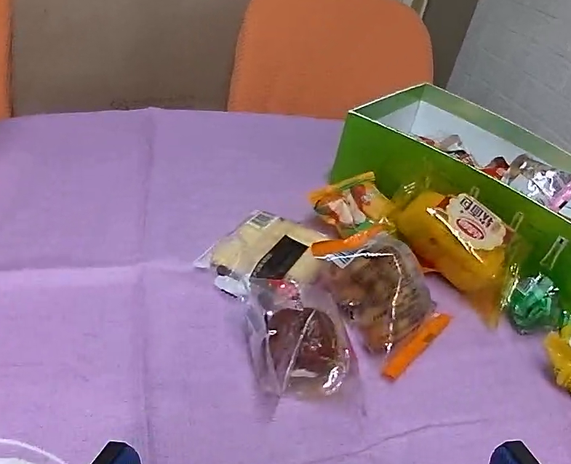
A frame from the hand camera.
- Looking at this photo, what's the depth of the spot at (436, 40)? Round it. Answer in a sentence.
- The estimated depth of the spot at (436, 40) from the camera is 108 centimetres.
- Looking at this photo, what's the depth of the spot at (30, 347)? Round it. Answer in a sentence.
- The estimated depth of the spot at (30, 347) from the camera is 19 centimetres.
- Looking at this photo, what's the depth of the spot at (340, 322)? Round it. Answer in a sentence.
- The estimated depth of the spot at (340, 322) from the camera is 21 centimetres.
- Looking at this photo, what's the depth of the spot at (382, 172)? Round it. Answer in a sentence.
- The estimated depth of the spot at (382, 172) from the camera is 34 centimetres.
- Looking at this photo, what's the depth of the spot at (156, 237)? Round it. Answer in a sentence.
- The estimated depth of the spot at (156, 237) from the camera is 28 centimetres.
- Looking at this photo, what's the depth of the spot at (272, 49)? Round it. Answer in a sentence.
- The estimated depth of the spot at (272, 49) from the camera is 68 centimetres.
